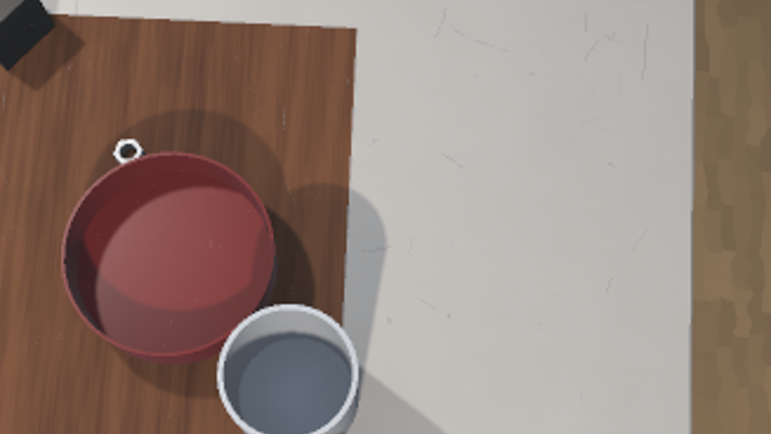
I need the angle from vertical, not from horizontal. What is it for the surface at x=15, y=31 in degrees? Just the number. 0
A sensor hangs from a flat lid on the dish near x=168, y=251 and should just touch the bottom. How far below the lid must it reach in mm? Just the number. 29
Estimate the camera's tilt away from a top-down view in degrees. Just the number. 17
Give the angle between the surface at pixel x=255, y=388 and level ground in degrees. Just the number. 1
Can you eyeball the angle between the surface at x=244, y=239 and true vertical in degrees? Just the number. 90
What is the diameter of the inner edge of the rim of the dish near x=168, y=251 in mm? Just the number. 122
